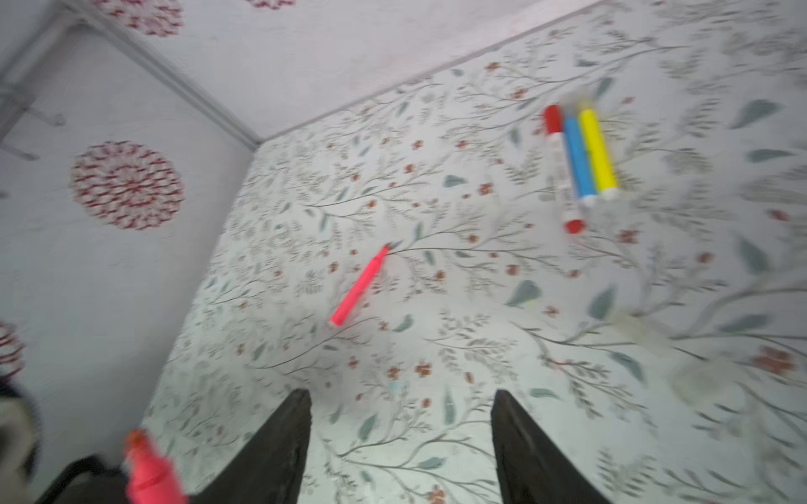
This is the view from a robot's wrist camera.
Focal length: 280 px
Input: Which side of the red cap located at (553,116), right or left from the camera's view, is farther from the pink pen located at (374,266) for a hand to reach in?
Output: Right
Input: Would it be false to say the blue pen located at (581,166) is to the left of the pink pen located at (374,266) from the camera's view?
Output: Yes
